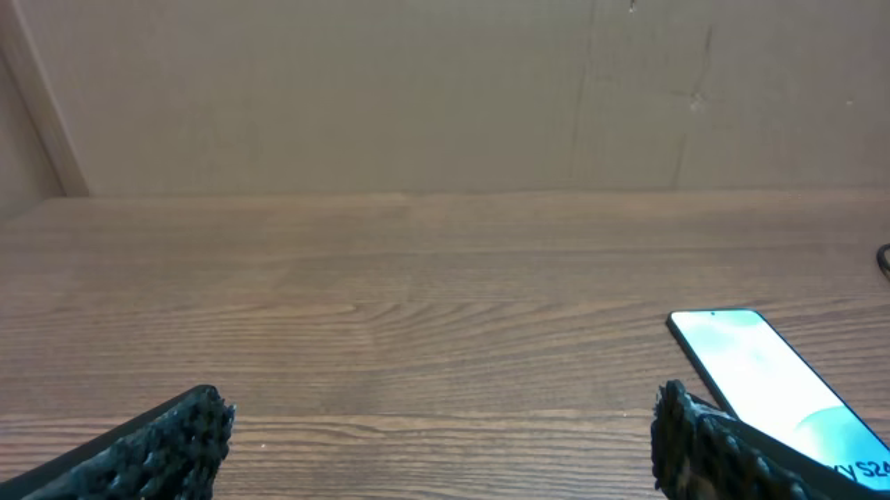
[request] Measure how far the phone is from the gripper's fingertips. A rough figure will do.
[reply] 31 centimeters.
